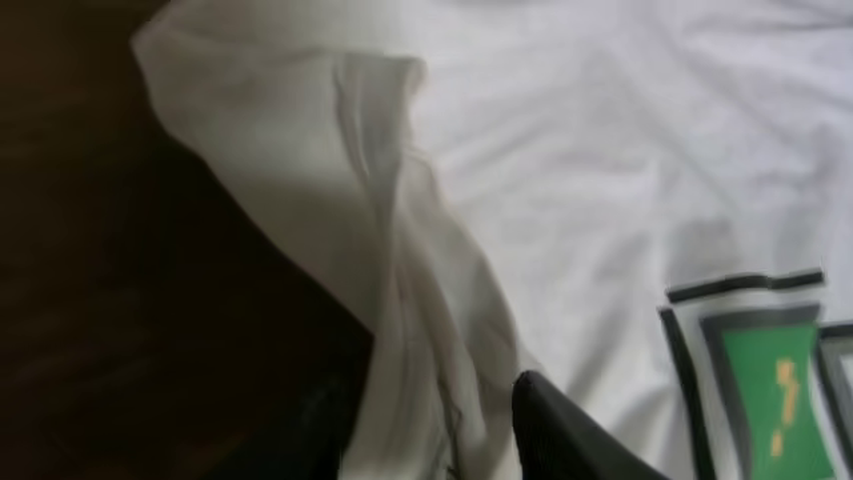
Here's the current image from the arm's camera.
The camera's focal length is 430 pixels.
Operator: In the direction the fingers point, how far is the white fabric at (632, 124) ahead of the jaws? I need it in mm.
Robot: 111 mm ahead.
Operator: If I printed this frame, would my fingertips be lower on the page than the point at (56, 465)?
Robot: No.
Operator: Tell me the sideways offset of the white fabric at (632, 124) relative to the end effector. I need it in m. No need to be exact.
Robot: My estimate is 0.08 m right.
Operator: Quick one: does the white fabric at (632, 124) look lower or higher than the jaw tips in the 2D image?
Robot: The white fabric at (632, 124) is higher in the 2D image.
